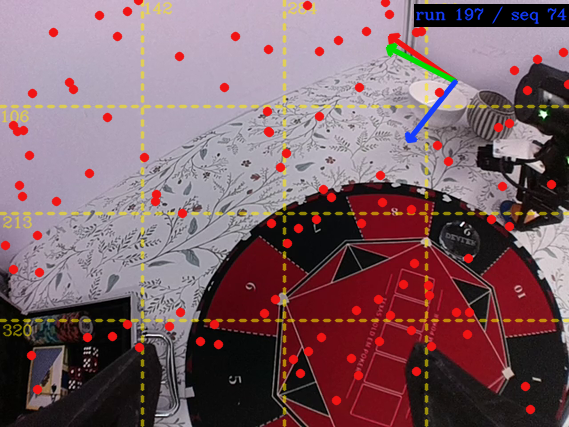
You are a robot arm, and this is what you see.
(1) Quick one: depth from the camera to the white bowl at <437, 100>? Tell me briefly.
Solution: The white bowl at <437, 100> sits 20.9 in from the camera.
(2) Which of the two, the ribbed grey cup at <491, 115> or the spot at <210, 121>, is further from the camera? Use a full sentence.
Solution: Depth comparison of the ribbed grey cup at <491, 115> and the spot at <210, 121>: the farther is the spot at <210, 121>.
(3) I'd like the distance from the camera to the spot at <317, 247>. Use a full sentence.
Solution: The camera is separated from the spot at <317, 247> by 15.3 in.
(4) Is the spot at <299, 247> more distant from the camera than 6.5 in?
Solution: yep
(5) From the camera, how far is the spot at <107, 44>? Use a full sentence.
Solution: The camera is separated from the spot at <107, 44> by 14.5 in.
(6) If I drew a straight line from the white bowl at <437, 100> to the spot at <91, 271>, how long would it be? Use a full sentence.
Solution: distance from the white bowl at <437, 100> to the spot at <91, 271> is roughly 27.6 in
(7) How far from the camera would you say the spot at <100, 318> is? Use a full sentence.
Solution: The picture puts the spot at <100, 318> at a depth of 13.0 in.
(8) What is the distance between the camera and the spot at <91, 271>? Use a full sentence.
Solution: The distance from the camera to the spot at <91, 271> is 15.7 in.
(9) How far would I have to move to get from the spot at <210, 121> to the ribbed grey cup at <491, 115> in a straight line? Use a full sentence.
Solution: The distance of the spot at <210, 121> from the ribbed grey cup at <491, 115> is about 21.2 in.
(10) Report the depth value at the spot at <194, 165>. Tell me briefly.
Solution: The spot at <194, 165> sits 20.6 in from the camera.
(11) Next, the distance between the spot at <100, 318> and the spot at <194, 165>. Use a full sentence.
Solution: The spot at <100, 318> and the spot at <194, 165> are 12.0 in apart.
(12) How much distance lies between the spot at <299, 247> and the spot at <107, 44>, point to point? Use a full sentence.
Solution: Going straight from the spot at <299, 247> to the spot at <107, 44> covers 16.6 in.
